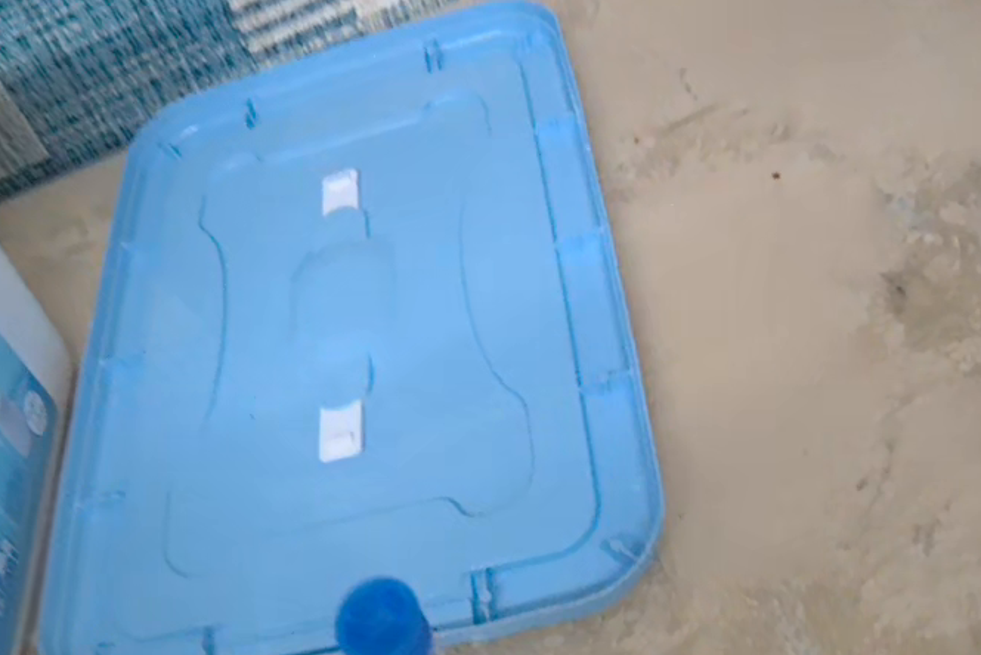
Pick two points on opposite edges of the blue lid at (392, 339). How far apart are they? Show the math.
Physical span: about 25.2 cm
Opposite edges: (75, 403), (622, 294)
Apparent span = sqrt((622 - 75)^2 + (403 - 294)^2) = 558 px
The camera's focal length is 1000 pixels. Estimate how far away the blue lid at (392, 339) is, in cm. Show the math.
Distance = focal length * physical span / apparent span = 1000 * 25.2 / 558 = 45.2 cm
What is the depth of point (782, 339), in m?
0.39
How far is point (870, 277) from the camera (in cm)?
38.9
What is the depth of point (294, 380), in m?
0.44
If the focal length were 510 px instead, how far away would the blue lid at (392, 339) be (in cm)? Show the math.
Distance = focal length * physical span / apparent span = 510 * 25.2 / 558 = 23.0 cm
